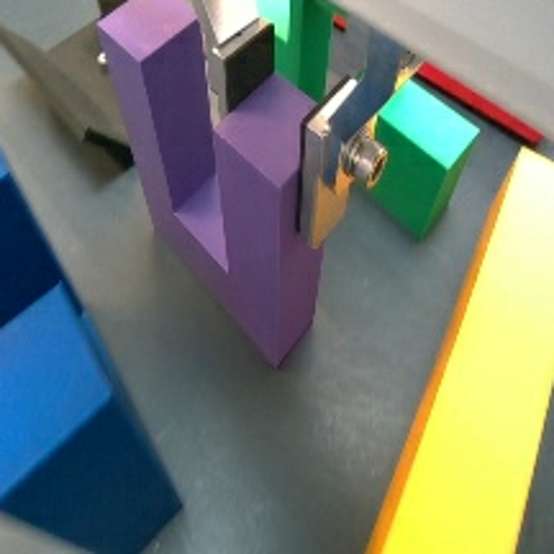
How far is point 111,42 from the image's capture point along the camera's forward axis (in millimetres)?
166

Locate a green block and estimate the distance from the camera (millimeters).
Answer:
[419, 152], 208 millimeters

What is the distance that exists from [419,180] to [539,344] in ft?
0.271

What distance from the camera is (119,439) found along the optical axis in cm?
10.4

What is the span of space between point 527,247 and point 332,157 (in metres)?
0.120

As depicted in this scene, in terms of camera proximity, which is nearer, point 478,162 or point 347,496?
point 347,496

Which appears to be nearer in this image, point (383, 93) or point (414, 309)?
point (383, 93)

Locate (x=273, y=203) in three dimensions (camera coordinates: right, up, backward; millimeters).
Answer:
(-1, 19, -135)

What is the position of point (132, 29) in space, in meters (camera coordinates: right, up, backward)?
(-0.062, 0.079, -0.166)

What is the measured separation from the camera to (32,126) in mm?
272

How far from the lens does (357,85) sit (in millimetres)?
113

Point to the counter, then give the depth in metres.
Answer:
(327, 455), 0.185 metres

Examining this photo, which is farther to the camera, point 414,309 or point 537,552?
point 414,309

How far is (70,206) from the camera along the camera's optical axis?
9.55 inches

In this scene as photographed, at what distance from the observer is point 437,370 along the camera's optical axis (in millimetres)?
185

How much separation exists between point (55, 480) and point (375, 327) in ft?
0.524

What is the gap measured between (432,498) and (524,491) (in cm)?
3.3

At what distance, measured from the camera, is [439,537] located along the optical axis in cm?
13.7

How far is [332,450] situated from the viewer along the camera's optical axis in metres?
0.186
